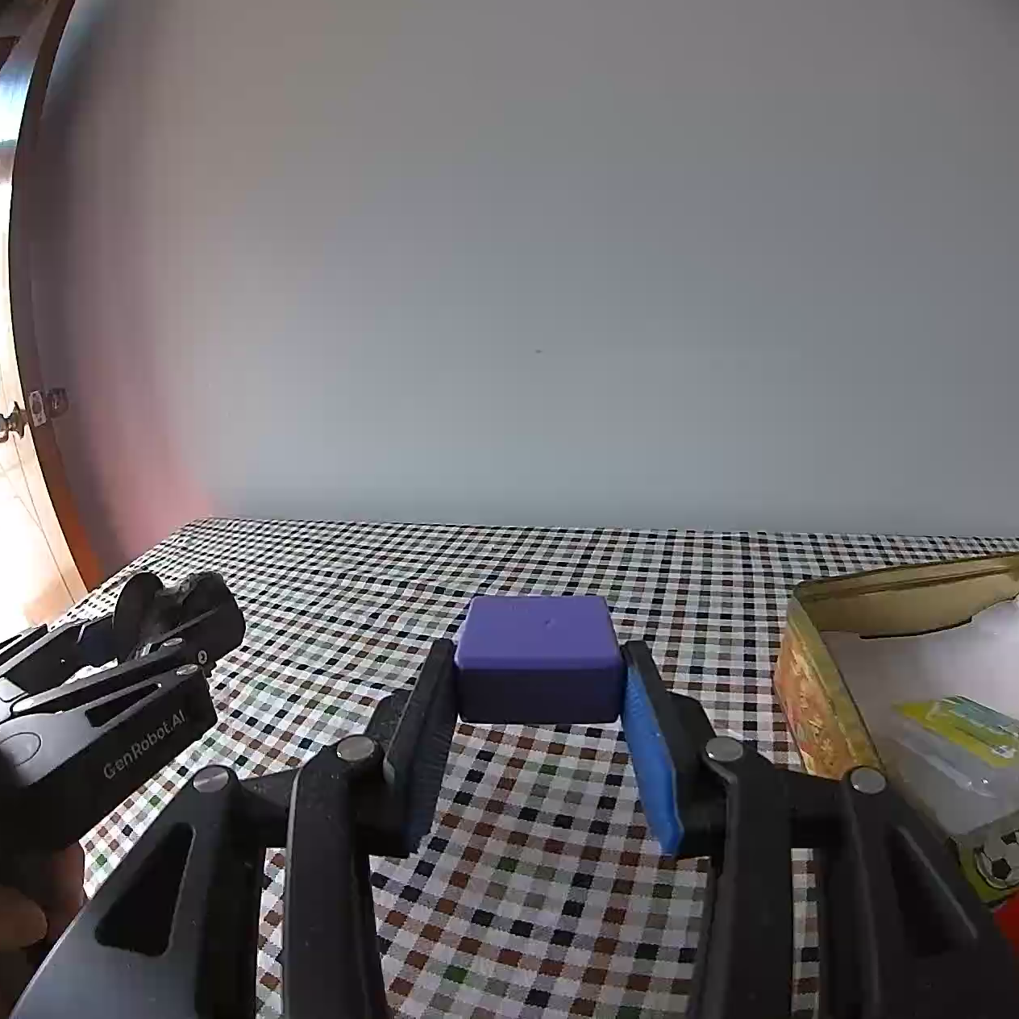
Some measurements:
Q1. To pick up the purple cube at 536,660, how wide is it across (mm)?
A1. 39

